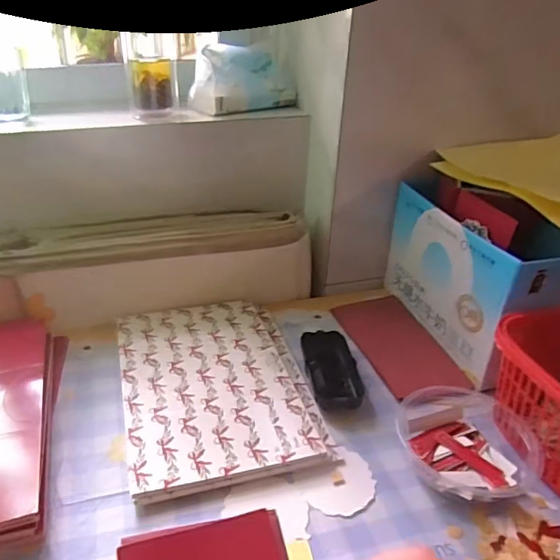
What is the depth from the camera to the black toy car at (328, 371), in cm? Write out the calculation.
Edge pixels: (319, 330), (344, 409)
Physical size across the view ≈ 9.1 cm
Size in the image = √((344 - 319)² + (409 - 330)²) = 83 px
Focal length ≈ 500 px
Depth = focal length · physical size / size in the image = 500 · 9.1 / 83 = 54.8 cm
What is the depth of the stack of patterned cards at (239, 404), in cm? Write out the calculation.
Edge pixels: (125, 463), (324, 419)
Physical size across the view ≈ 22.1 cm
Size in the image = √((324 - 125)² + (463 - 419)²) = 204 px
Depth = focal length · physical size / size in the image = 500 · 22.1 / 204 = 54.2 cm
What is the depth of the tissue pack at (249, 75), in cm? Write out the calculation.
Edge pixels: (188, 95), (296, 95)
Physical size across the view ≈ 14.8 cm
Size in the image = 296 - 188 = 108 px
Depth = focal length · physical size / size in the image = 500 · 14.8 / 108 = 68.5 cm
